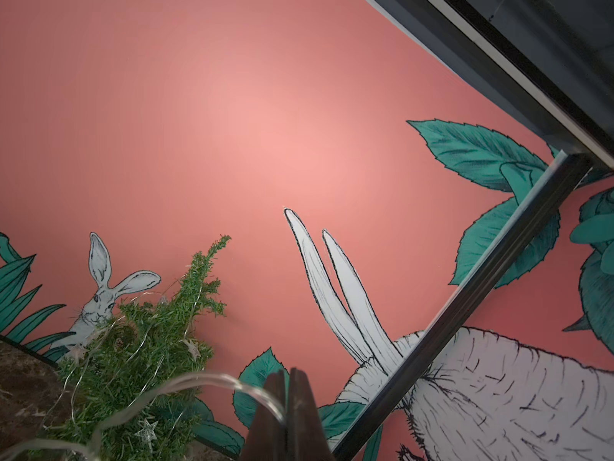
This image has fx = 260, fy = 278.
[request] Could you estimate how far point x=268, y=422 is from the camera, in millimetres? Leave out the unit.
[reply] 66
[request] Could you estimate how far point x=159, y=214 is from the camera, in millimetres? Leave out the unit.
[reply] 513
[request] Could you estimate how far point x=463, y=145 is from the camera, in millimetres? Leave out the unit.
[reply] 571
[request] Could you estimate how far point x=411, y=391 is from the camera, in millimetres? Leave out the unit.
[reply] 609
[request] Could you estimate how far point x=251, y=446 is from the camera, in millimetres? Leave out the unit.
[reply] 59
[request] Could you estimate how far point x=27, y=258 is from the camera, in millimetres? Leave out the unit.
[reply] 485
